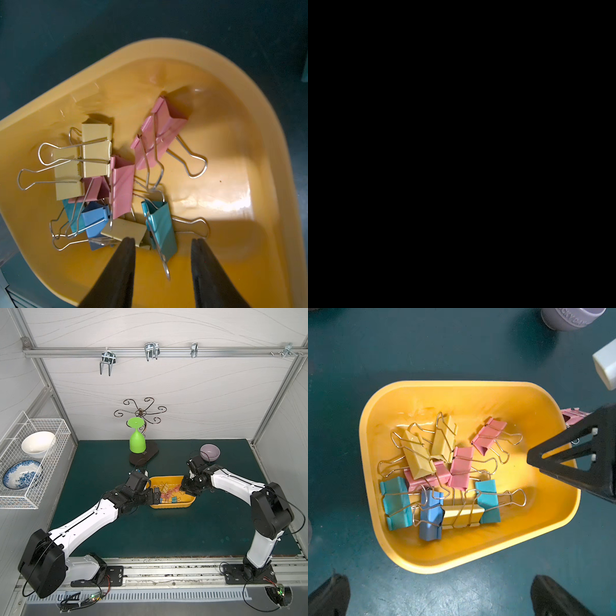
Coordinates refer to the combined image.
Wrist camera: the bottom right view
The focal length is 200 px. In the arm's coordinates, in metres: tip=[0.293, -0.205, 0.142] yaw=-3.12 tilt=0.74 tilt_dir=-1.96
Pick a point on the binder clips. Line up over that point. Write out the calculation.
Binder clips: at (437, 479)
Where the gripper would land: (411, 559)
Offset right in the picture ≈ 0.036 m
Offset up in the picture ≈ 0.071 m
Picture right, in the arm's axes = (cos(yaw), sin(yaw)) = (cos(-3.12), sin(-3.12)) = (-1.000, -0.022)
Picture up, in the arm's axes = (-sin(yaw), cos(yaw)) = (0.022, -1.000)
Move = offset right * picture right + offset up * picture up = 0.036 * (-1.000, -0.022) + 0.071 * (0.022, -1.000) = (-0.034, -0.072) m
New position = tip + move = (0.293, -0.205) + (-0.034, -0.072) = (0.259, -0.277) m
Distance to move = sqrt((-0.034)^2 + (-0.072)^2) = 0.080 m
Lined up already (within 0.02 m)? 0.080 >= 0.02, so no
